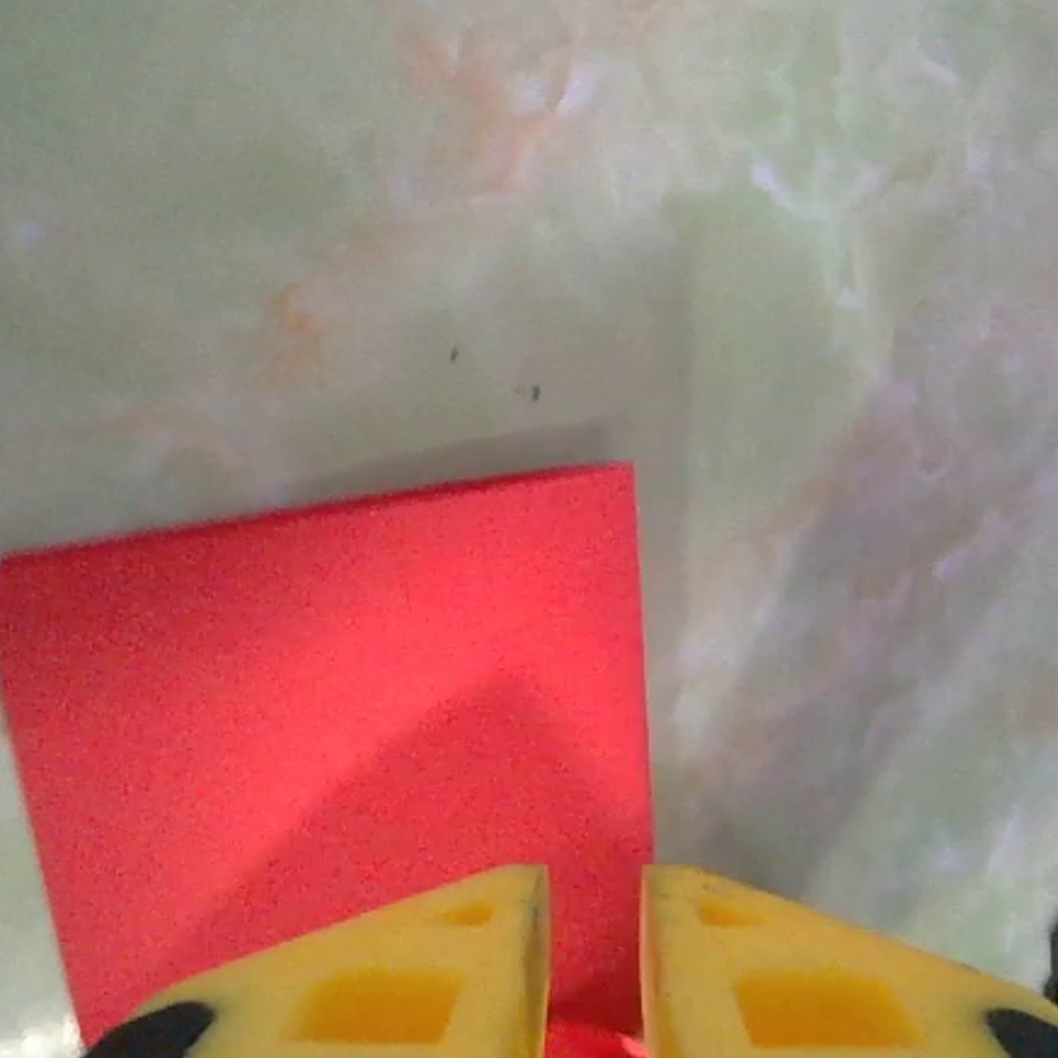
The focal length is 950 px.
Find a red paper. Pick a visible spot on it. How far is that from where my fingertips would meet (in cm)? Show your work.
Where the fingertips would meet: at (594, 851), depth ≈ 9.5 cm
Red paper: at (289, 722), depth ≈ 13.8 cm
Ahead = object depth − fingertip depth = 13.8 − 9.5 = 4.3 cm
Right of the fingertips ≈ -4.4 cm
Down from the fingertips ≈ -0.5 cm
Straight-line distance = √(ahead² + right² + down²) = √(4.3² + (-4.4)² + (-0.5)²) = 6.2 cm
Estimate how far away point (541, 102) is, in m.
0.161
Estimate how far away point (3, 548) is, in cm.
11.9
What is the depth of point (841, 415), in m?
0.216
